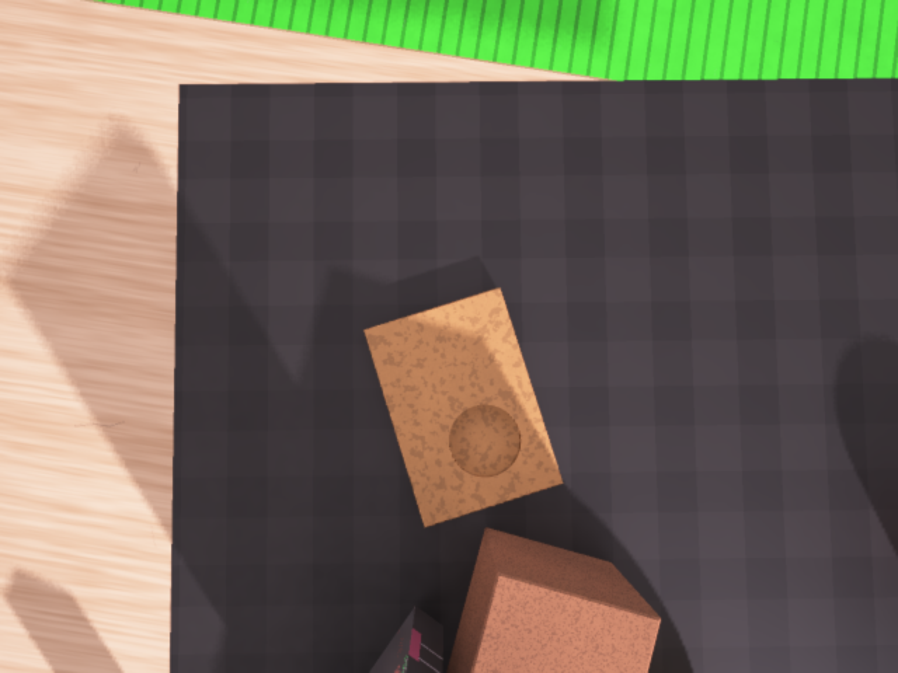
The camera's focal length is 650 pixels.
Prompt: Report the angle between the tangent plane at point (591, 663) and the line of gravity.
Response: 90°

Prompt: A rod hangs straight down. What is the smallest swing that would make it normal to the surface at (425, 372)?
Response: 0°

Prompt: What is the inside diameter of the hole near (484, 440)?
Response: 0.03 meters

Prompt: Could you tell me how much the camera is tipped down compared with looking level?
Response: 86°

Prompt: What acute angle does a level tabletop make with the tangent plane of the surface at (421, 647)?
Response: 90°

